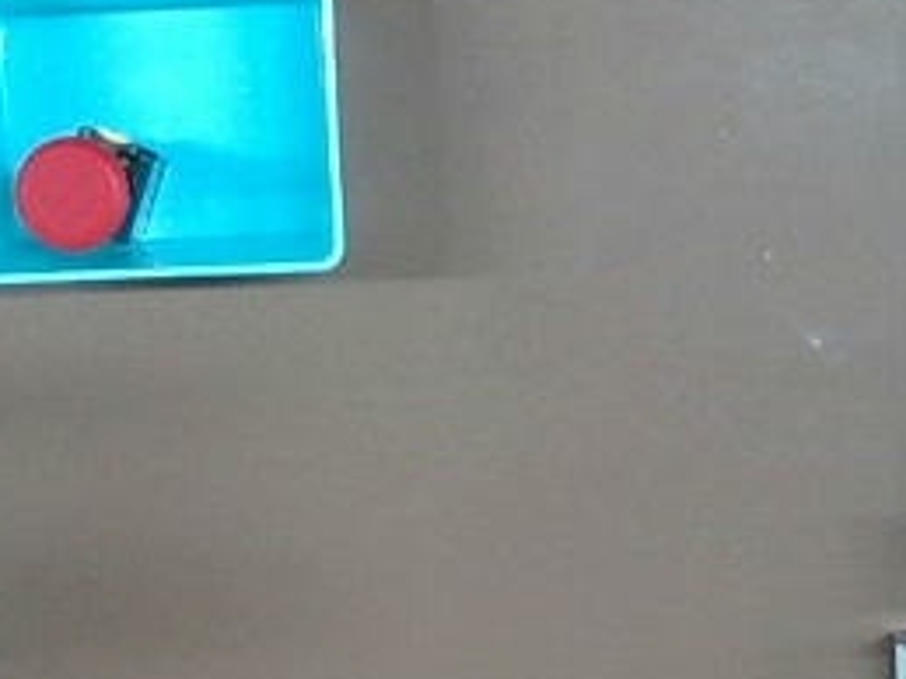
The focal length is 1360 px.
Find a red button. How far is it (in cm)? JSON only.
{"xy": [75, 187], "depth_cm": 46.3}
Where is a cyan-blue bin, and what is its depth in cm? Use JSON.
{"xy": [197, 57], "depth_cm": 53.3}
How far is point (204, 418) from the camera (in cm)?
55.0
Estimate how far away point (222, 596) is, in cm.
55.9
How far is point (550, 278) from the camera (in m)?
0.538
